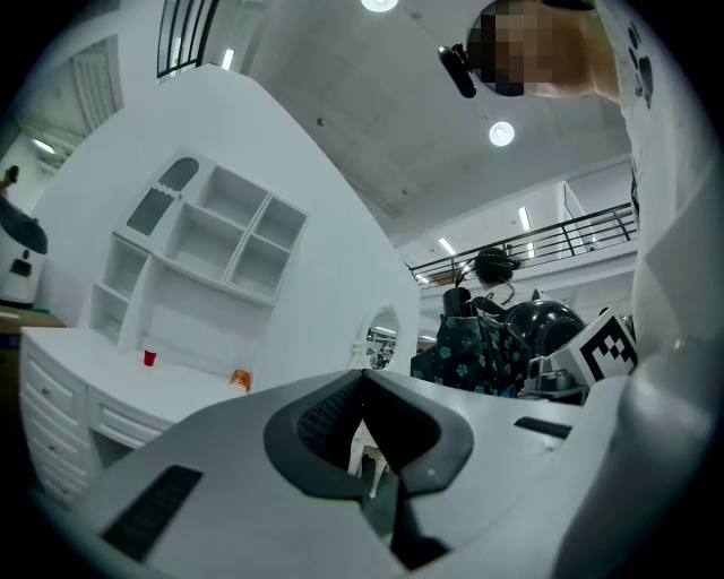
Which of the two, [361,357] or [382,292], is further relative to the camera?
[382,292]

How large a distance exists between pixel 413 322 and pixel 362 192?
16.447ft

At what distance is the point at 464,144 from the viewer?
11.021 feet

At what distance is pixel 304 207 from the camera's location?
5.182 ft

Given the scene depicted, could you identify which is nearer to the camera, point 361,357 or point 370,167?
point 361,357

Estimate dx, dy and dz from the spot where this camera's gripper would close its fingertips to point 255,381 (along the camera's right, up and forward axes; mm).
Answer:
(-771, -618, 906)

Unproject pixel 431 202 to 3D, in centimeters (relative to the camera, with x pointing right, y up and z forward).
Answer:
(235.9, 288.5, 517.7)

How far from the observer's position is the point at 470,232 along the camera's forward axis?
16.926 ft

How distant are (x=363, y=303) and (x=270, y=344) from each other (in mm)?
1011

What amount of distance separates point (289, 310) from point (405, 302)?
1.569m

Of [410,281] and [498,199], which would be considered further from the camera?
[498,199]

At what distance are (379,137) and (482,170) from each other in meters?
3.148

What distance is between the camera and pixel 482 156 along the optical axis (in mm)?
3495

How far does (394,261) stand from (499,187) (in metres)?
4.444

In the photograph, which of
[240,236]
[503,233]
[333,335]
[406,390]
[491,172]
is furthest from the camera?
[503,233]

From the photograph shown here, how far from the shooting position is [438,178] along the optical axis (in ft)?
14.976

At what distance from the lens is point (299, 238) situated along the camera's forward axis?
122.1 centimetres

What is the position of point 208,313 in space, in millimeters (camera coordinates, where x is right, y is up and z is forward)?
(-1074, -181, 956)

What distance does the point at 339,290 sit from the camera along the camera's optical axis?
5.489 ft

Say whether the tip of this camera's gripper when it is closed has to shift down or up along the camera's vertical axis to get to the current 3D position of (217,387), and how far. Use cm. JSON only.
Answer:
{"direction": "down", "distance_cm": 50.9}

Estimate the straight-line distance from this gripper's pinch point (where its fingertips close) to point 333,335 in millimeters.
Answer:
1494

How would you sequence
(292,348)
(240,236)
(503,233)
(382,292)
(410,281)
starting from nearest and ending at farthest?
(240,236) → (292,348) → (382,292) → (410,281) → (503,233)

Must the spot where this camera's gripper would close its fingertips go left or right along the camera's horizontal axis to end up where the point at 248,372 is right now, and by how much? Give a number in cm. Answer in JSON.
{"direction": "left", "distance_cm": 81.8}

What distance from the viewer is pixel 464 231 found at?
5.188 meters

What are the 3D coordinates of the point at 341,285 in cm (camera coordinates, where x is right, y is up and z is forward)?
(-20.7, 2.7, 169.4)

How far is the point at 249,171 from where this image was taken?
121.5 centimetres

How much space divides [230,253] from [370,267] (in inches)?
56.86
